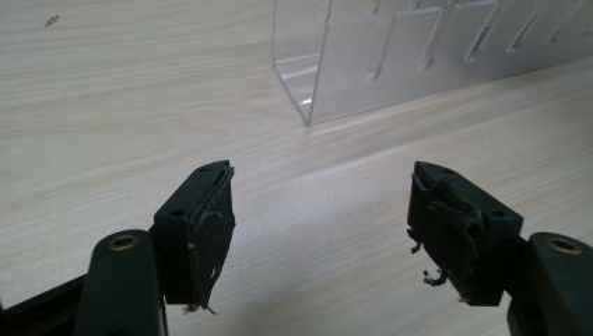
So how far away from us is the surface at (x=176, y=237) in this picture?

Approx. 6.7 cm.

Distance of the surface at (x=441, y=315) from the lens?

Approx. 13.7 cm.

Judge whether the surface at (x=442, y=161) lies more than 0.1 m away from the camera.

Yes.

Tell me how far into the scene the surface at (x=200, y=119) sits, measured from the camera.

Approx. 19.1 cm.

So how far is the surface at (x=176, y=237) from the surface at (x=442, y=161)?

Approx. 17.1 cm.

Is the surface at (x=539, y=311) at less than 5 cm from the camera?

No.

